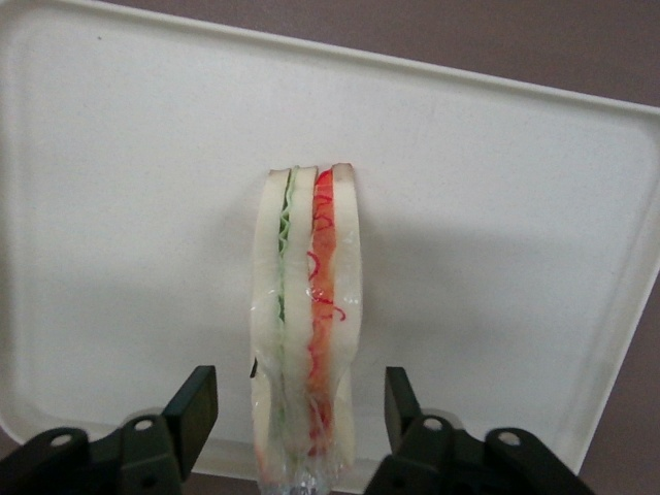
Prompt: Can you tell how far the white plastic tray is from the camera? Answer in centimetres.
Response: 23.2 centimeters

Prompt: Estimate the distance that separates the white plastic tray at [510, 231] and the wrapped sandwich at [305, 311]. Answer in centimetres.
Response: 14.1 centimeters

